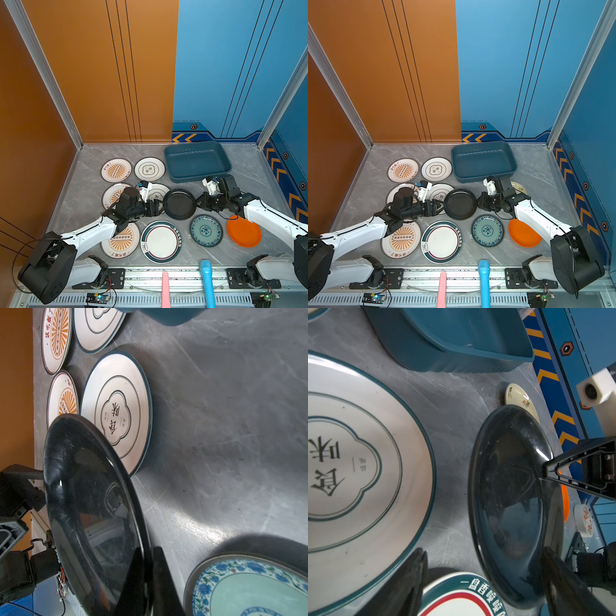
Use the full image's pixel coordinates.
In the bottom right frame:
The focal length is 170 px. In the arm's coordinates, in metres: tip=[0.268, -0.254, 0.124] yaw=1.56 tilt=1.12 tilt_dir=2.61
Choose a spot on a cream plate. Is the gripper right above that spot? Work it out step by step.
Cream plate: pixel (522, 400)
Where the gripper would land: (403, 553)
Gap right in the image: about 0.246 m
Gap up in the image: about 0.324 m
Image right, in the arm's axes = (cos(yaw), sin(yaw)) = (cos(1.56), sin(1.56)) = (0.011, 1.000)
Image up, in the arm's axes = (-sin(yaw), cos(yaw)) = (-1.000, 0.011)
Move = gap right * image right + gap up * image up = 0.246 * (0.011, 1.000) + 0.324 * (-1.000, 0.011) = (-0.321, 0.250) m
Goal = tip + move = (0.268, -0.254) + (-0.321, 0.250) = (-0.053, -0.004) m
Length of the move = sqrt((-0.321)^2 + 0.250^2) = 0.407 m
Lined up (within 0.02 m)? 0.407 >= 0.02, so no
